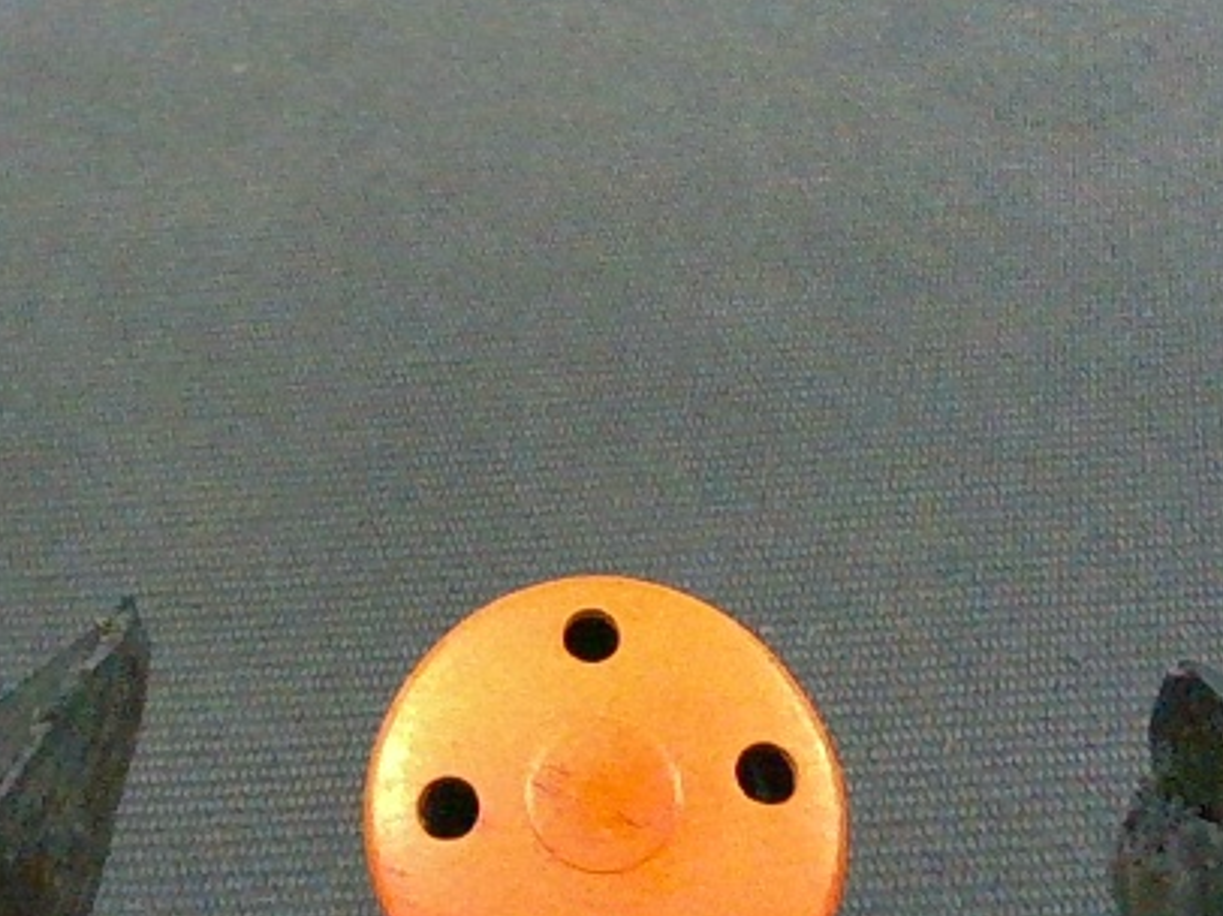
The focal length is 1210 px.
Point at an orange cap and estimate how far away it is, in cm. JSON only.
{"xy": [606, 821], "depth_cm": 10.7}
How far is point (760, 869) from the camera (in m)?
0.105
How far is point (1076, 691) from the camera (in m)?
0.196
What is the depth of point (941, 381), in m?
0.236
